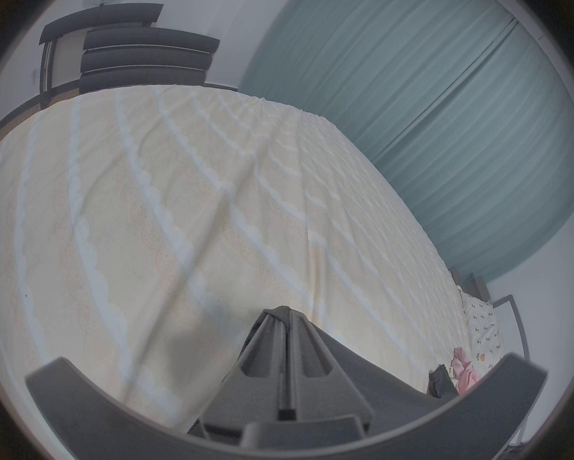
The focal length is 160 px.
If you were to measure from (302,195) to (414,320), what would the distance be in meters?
0.357

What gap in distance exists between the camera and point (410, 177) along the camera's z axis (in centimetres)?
105.1

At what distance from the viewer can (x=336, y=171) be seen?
1.410 ft

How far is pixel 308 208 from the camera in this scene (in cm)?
25.2

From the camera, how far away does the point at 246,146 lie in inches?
10.29

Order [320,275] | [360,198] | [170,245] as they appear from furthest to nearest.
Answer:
[360,198] → [320,275] → [170,245]

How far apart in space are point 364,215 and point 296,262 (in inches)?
10.76

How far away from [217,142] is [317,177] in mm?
209

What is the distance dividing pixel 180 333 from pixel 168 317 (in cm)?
1.4

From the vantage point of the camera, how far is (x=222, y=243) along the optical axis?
14.9 cm

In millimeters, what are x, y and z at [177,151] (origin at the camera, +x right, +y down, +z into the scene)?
(-146, -106, 179)

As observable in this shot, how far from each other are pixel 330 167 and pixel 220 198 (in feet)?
1.116

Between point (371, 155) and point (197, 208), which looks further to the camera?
point (371, 155)

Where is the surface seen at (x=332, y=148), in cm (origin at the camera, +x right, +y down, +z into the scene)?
(17.2, -30.6, 56.1)

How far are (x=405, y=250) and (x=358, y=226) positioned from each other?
0.251 meters

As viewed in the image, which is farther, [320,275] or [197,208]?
[320,275]

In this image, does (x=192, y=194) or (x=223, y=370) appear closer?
(x=223, y=370)

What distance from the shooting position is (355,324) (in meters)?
0.183

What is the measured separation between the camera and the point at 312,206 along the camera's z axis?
260 millimetres

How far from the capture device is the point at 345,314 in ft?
0.601

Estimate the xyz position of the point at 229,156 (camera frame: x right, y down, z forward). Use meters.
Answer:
(-0.087, -0.111, 0.225)

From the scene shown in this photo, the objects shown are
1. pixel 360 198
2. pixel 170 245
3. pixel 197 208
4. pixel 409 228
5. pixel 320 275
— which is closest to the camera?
pixel 170 245

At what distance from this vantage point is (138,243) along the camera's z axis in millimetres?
106
